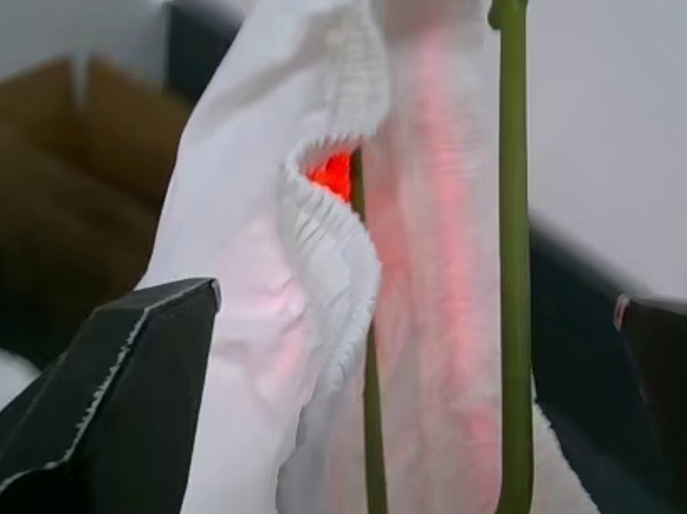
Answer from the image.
Depth reading at pixel 335,99? Reply in plain English.
=> Depth: 15.9 centimetres.
Give an estimate of the distance between pixel 319,205 and pixel 222,76. Reply in plain English.
=> Close to 6.1 centimetres.
What's the depth of pixel 46,71 in this frame? Reply in plain English.
=> Somewhere near 88.1 centimetres.
Which is more close to camera, pixel 222,76 or pixel 319,205? Reply in plain English.
=> Pixel 319,205 is in front.
What depth would a depth sensor at the camera report for pixel 355,220? Reply in plain English.
=> It's 13.8 centimetres away.
Distance of pixel 644,385 from the lens? Reply in plain English.
=> The depth is 9.5 centimetres.
